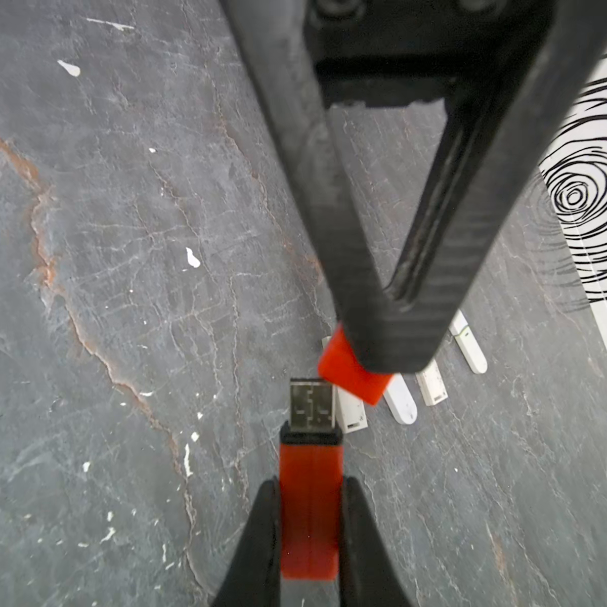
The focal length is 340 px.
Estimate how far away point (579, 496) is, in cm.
32.1
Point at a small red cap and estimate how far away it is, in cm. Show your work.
Location: (339, 367)
Edges: (325, 348), (388, 382)
Span in the image = √((388 − 325)² + (382 − 348)²) = 72 px
Real span ≈ 1.7 cm
Depth = focal length × real span / span in the image = 340 × 1.7 / 72 = 8.0 cm
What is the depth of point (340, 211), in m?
0.063
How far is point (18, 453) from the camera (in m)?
0.134
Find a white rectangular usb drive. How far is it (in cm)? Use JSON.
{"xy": [437, 386], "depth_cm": 25.3}
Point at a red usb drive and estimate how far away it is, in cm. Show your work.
Location: (312, 453)
Edges: (279, 479), (342, 479)
Span in the image = 342 − 279 = 63 px
Real span ≈ 1.6 cm
Depth = focal length × real span / span in the image = 340 × 1.6 / 63 = 8.6 cm
